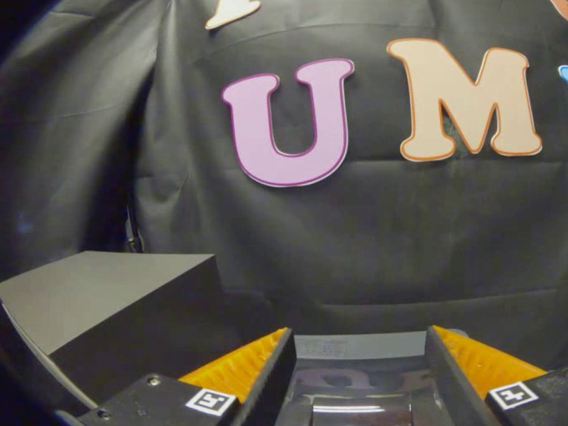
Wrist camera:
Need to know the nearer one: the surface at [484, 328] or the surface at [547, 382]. The surface at [547, 382]
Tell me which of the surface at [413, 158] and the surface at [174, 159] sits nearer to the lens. The surface at [413, 158]
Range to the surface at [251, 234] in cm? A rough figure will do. Around 64 centimetres
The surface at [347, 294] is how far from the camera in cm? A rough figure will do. Around 59 centimetres
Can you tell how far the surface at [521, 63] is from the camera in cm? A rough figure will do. Around 33 centimetres
